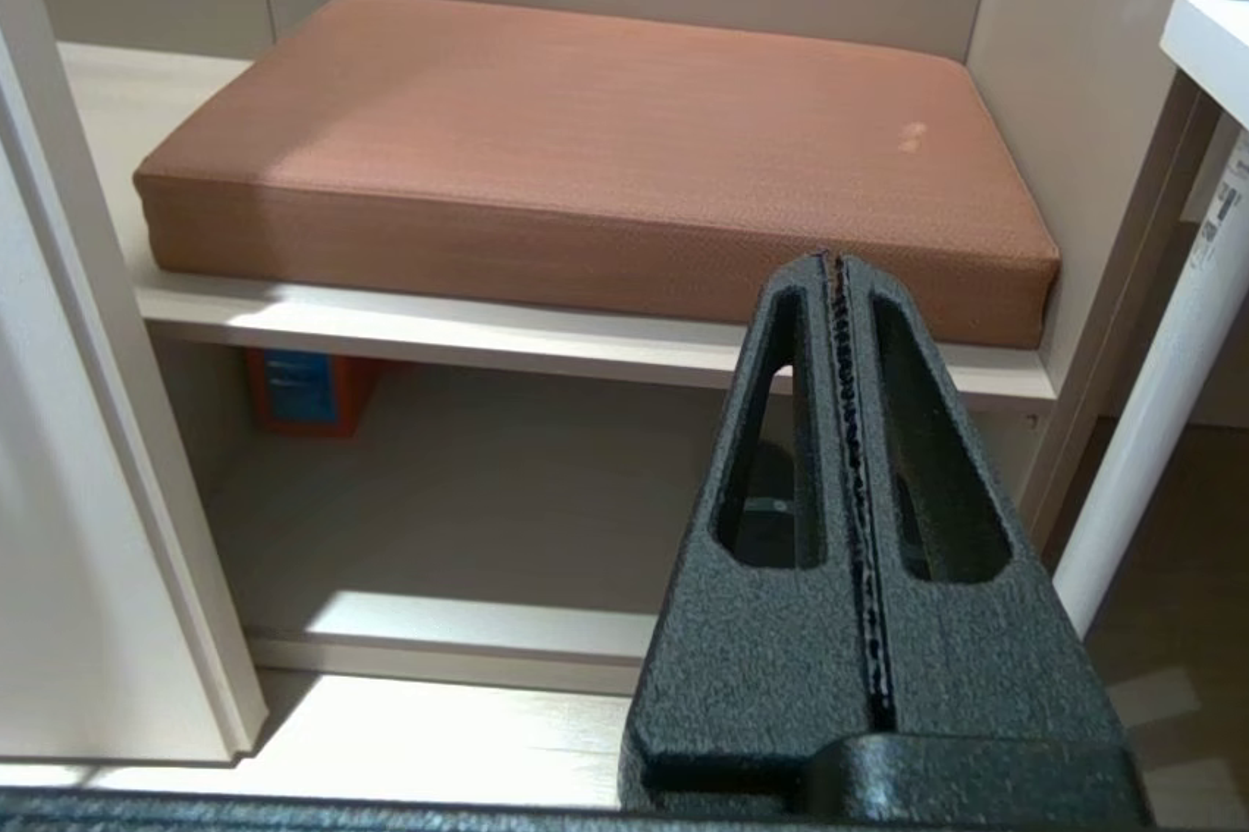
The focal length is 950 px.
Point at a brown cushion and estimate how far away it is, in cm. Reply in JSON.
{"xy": [470, 150], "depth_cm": 72.5}
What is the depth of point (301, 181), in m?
0.672
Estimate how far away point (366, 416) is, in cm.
108.5
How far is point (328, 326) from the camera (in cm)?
68.7
